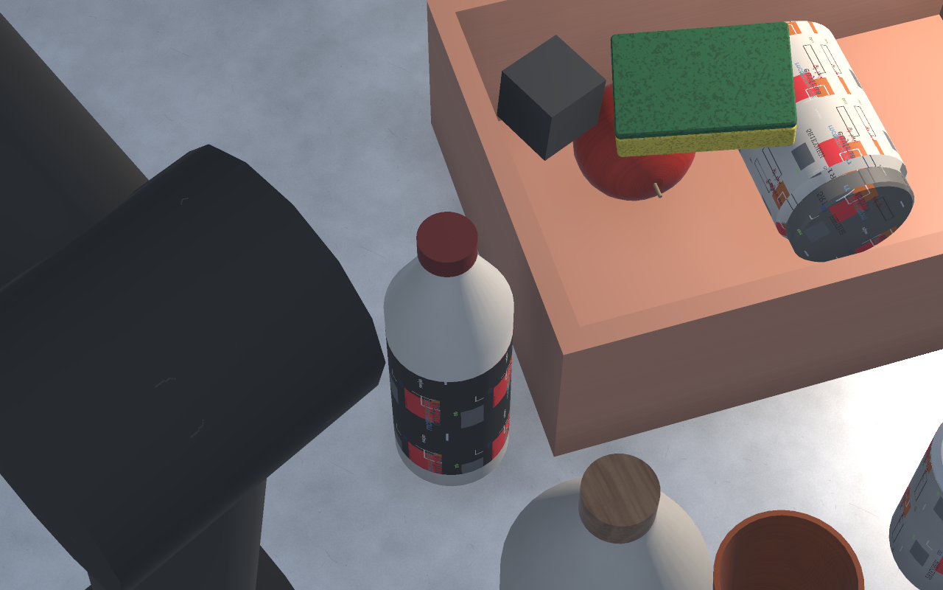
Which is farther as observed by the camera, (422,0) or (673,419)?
(422,0)

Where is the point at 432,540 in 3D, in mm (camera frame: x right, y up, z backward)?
(-22, -141, -936)

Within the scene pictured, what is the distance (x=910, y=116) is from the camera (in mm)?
1096

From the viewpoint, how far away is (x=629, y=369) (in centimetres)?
89.9

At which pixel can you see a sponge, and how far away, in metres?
[703, 89], 0.964 metres

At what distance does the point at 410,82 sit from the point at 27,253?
2.354 ft

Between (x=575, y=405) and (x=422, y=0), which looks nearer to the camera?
(x=575, y=405)

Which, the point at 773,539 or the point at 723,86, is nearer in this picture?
the point at 773,539

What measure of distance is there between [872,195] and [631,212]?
0.518 ft

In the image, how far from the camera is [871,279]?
89.7cm

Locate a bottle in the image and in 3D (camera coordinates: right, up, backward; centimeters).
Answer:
[449,355], at (-1.1, -3.1, -82.9)

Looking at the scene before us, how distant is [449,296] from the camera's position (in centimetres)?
81.1

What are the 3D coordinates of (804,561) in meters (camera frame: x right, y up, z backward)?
(0.175, -0.140, -0.861)

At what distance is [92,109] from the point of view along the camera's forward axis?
1103mm

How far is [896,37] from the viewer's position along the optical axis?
1132 mm

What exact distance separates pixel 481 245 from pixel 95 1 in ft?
1.146

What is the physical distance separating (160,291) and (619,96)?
61.5 cm

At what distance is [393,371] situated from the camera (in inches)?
34.53

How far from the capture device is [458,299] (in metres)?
0.812
